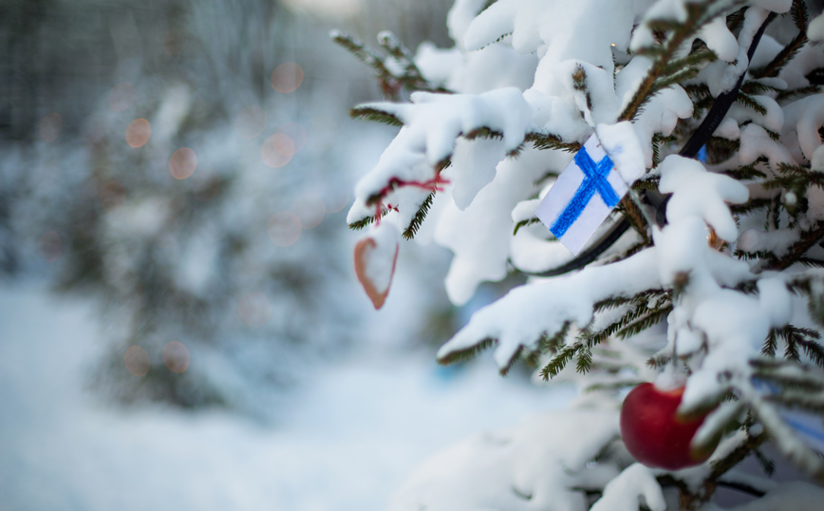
Let's figure out how wide the red bauble ornament located at (661, 429) is.
Maybe 6.6 cm.

I'm curious how long the finnish flag ornament located at (582, 197) is.
About 6.6 cm, I think.

which of the red bauble ornament located at (661, 429) and the black wire on branch does the camera see from farther away
That's the black wire on branch.

Between the red string located at (401, 184) and the black wire on branch located at (653, 195), what's the distance?
23.2 cm or so.

If I'm looking through this camera, how far away is the red string?
30.0 cm.

